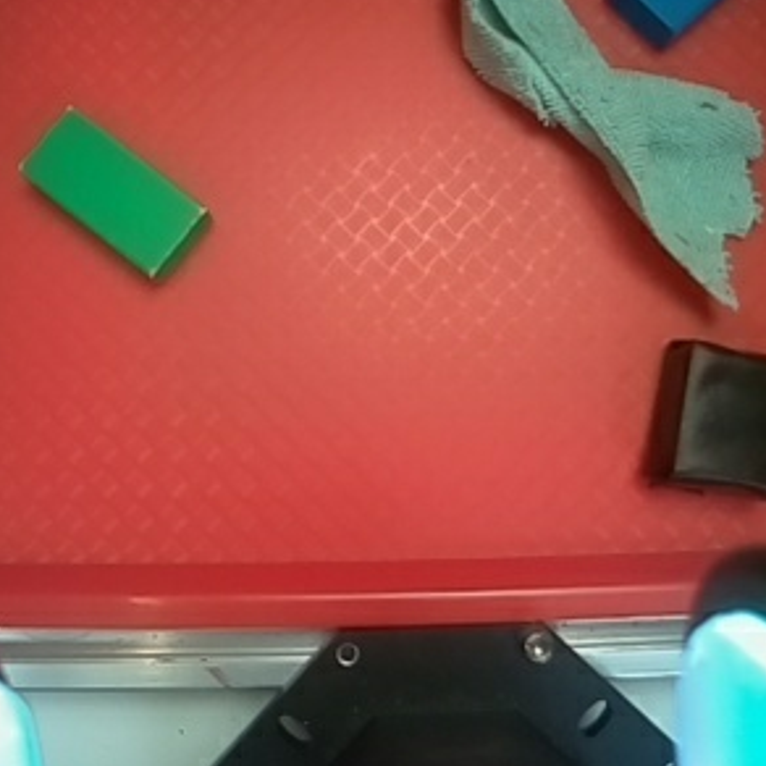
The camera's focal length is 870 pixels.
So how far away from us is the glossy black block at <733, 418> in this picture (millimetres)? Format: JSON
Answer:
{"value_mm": 273}
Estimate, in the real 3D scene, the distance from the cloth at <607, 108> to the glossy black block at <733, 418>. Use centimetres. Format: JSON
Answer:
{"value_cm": 11.1}
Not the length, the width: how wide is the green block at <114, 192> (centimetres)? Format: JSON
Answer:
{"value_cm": 3.0}
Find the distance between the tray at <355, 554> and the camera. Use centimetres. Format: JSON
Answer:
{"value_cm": 28.8}
